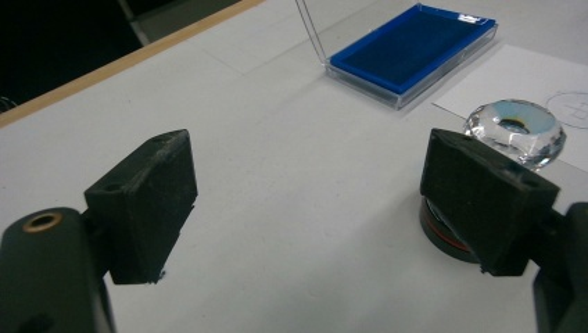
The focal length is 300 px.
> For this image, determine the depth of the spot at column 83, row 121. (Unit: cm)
About 31.2 cm.
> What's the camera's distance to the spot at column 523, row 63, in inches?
About 10.2 in.
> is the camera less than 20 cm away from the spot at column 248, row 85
Nope.
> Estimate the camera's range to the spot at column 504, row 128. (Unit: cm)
About 12.3 cm.
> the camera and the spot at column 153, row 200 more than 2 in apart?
Yep.
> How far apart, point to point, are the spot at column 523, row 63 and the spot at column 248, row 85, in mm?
About 250 mm.
